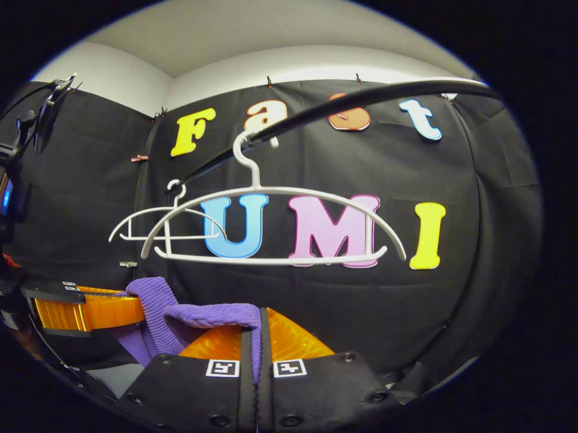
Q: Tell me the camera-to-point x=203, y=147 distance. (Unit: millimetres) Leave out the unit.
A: 843
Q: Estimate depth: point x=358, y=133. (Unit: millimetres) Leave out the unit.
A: 730
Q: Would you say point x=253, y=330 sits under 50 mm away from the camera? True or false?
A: False.
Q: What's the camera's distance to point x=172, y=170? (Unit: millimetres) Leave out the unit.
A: 860
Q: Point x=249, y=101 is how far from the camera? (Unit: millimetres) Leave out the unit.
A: 828
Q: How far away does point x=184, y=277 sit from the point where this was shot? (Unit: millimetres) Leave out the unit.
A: 809
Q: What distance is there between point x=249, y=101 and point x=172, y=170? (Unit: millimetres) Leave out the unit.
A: 588
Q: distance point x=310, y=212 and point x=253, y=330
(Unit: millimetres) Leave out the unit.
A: 666
